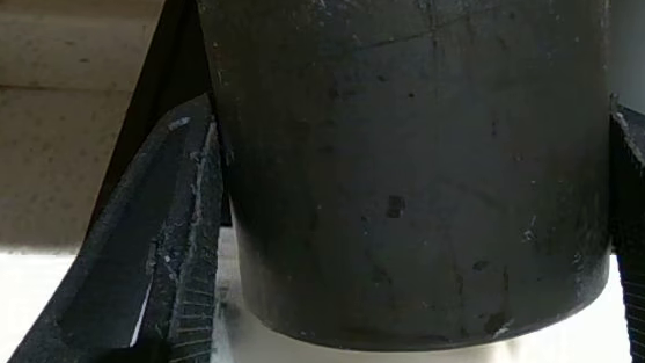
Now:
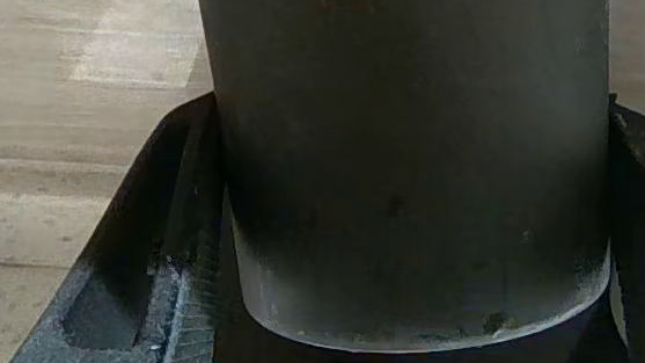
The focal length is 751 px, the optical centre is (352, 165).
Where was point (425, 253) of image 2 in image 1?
moved
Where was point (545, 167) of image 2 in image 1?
on the gripper
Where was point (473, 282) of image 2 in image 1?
moved
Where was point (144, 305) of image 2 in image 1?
on the gripper
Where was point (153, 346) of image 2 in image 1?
on the gripper
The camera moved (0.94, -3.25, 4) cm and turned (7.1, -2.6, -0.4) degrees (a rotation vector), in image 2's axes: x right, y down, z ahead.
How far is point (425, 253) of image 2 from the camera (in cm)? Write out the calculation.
In image 1: it moved, so can't triangulate
Depth ≈ 11.0 cm
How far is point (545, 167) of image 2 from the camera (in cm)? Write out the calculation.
In image 1: it moves with the camera, so can't triangulate
Depth ≈ 11.0 cm
